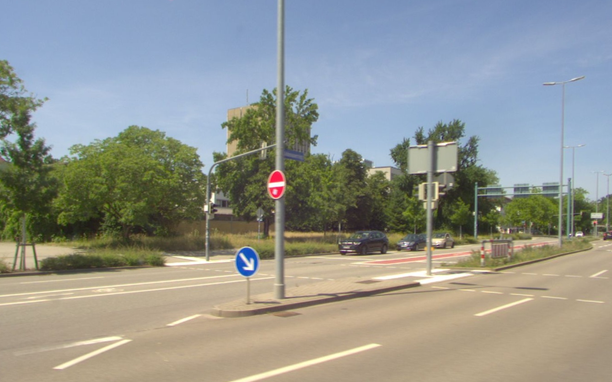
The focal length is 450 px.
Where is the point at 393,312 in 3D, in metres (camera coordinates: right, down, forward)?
(1.70, 2.29, 8.70)

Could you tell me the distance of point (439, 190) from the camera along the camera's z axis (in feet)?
52.4

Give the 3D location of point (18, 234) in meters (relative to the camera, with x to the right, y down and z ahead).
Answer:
(-23.50, 3.36, 35.16)

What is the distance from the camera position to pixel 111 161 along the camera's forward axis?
26.1 metres

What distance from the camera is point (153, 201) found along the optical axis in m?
26.4

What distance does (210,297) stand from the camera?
1090cm

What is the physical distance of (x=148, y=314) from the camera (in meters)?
8.36

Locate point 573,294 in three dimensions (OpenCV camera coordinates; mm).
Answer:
(6665, 2505, 11435)

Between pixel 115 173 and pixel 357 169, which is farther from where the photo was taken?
pixel 357 169

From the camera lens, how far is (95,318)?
7.88 meters

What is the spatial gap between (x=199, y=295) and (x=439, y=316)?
604 cm

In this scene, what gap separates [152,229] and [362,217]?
1093 inches

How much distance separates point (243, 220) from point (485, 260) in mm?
29540

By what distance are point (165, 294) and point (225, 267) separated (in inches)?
384

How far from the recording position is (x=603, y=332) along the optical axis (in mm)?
7157

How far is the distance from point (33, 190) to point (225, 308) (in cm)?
1361

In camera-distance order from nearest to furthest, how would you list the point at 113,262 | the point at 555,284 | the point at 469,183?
1. the point at 555,284
2. the point at 113,262
3. the point at 469,183

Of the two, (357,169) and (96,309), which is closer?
(96,309)

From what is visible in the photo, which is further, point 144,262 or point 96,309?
point 144,262

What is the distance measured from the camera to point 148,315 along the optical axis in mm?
8247

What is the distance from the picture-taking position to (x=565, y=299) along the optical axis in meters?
10.5

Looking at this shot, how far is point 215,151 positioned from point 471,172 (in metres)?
47.3

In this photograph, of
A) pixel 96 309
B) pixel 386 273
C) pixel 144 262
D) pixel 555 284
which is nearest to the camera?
pixel 96 309
